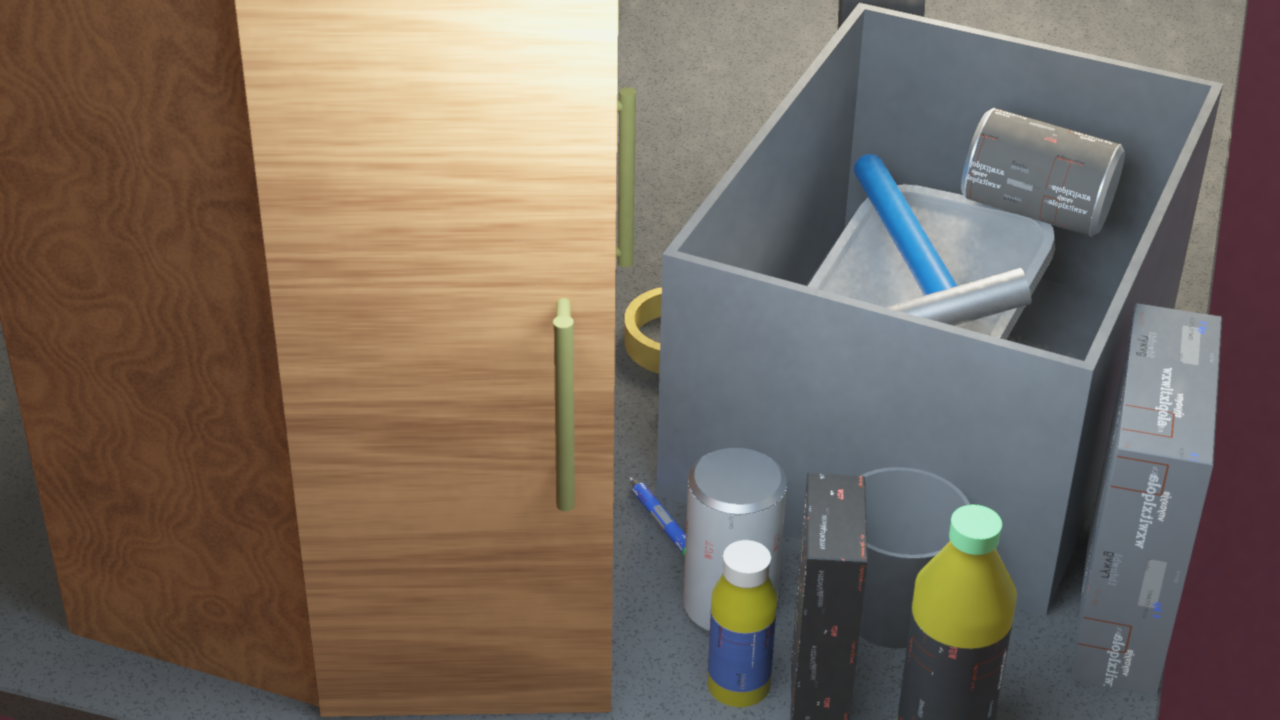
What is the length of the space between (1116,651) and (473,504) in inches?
17.72

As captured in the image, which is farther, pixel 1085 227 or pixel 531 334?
pixel 1085 227

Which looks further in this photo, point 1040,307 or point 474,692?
point 1040,307

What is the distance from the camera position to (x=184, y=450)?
4.127 ft

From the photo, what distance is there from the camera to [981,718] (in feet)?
4.274

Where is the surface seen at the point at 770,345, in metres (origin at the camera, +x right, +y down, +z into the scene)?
(0.090, -0.010, 1.405)

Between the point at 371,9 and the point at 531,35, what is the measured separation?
0.082m

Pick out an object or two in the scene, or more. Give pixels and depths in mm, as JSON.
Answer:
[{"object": "box", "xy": [1148, 498], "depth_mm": 1282}, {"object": "bottle", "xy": [742, 627], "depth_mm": 1321}]

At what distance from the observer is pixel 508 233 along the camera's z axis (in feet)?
3.674

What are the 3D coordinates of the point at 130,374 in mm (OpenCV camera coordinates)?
(-307, 9, 1234)

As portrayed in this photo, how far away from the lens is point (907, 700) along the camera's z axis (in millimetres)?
1315

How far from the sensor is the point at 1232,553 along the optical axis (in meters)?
2.658

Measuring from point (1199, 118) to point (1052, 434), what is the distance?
34.5cm

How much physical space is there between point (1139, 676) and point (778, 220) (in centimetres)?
46.1

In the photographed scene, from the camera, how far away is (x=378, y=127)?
1.076 m

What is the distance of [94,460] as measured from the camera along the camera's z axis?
1294mm

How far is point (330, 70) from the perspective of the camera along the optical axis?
1.054 metres

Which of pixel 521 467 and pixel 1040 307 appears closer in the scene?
pixel 521 467
